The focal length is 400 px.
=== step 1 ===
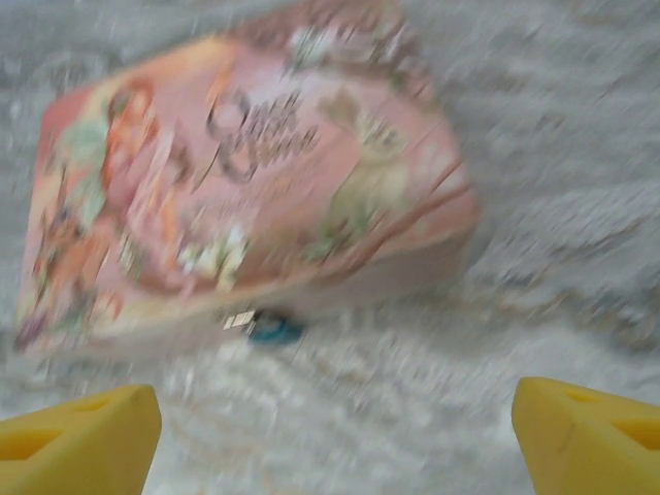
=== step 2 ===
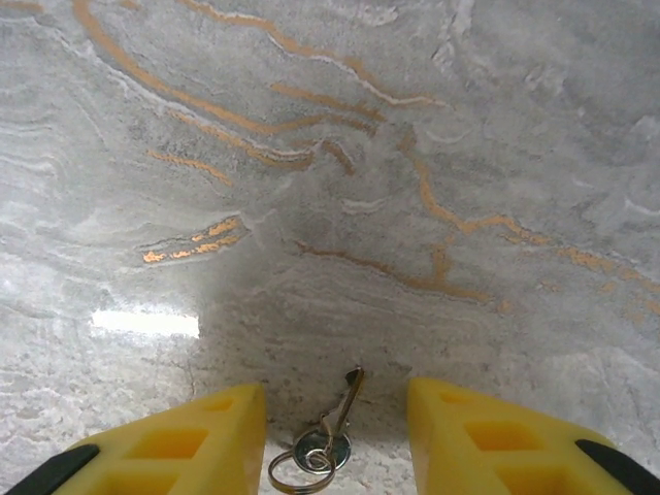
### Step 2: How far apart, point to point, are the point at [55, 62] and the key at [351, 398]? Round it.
9 cm

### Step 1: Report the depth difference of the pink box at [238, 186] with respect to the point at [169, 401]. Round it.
-6 cm

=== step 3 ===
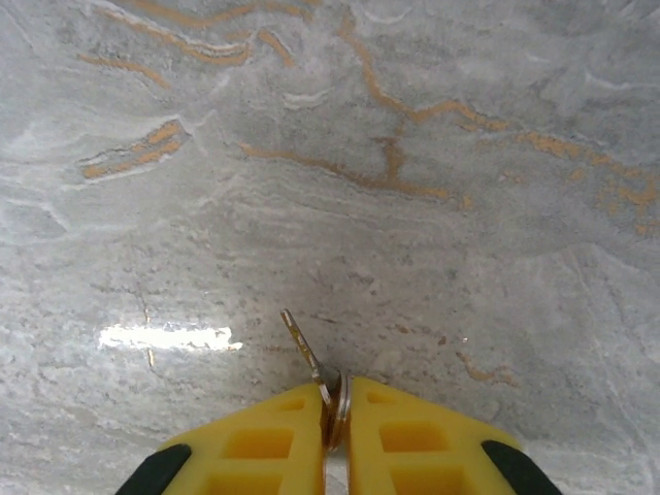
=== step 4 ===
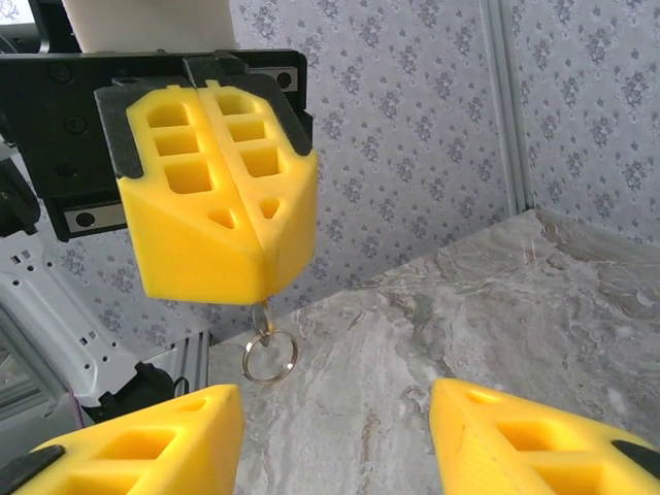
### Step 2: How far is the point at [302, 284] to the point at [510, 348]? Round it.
5 cm

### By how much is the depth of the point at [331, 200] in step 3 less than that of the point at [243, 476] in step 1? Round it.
16 cm

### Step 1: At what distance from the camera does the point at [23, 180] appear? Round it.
38 cm

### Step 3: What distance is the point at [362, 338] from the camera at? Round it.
9 cm

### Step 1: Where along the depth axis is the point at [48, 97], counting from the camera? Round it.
42 cm

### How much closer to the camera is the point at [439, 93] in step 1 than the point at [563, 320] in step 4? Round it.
23 cm

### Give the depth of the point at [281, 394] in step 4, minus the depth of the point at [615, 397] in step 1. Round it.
50 cm

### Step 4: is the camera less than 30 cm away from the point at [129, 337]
no

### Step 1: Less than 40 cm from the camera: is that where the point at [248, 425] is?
yes

